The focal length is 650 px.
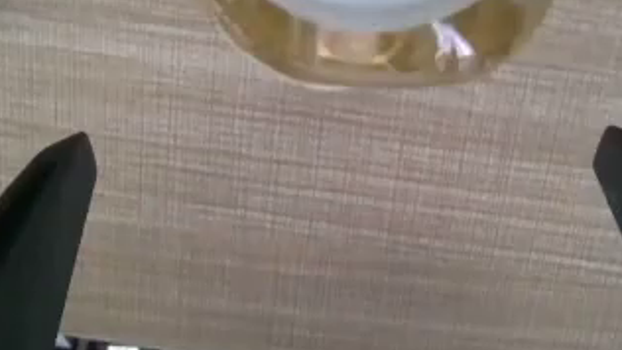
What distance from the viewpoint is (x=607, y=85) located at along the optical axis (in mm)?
231

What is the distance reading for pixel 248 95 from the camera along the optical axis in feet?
0.791

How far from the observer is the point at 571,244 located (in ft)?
0.809

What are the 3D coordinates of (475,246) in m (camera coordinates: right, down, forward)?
(0.063, 0.028, 0.250)

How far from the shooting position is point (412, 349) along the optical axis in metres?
0.263

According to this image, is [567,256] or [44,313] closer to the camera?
[44,313]

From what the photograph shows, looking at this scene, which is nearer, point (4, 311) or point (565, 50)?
point (4, 311)

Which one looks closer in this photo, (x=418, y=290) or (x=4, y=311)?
(x=4, y=311)

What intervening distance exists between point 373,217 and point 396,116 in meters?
0.040

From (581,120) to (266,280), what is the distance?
0.133 meters

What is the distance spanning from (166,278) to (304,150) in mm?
79

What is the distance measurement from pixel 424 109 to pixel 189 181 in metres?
0.094

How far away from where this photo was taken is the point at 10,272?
0.087 m

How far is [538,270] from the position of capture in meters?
0.250

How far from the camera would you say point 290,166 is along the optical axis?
24.7 cm

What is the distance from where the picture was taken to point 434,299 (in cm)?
25.6

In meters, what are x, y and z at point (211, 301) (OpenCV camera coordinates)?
(-0.041, 0.053, 0.264)

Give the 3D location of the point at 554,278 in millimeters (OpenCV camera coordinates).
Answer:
(94, 40, 250)

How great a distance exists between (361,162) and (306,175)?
0.022 metres

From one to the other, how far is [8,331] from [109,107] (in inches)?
6.76

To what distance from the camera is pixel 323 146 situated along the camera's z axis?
0.244m
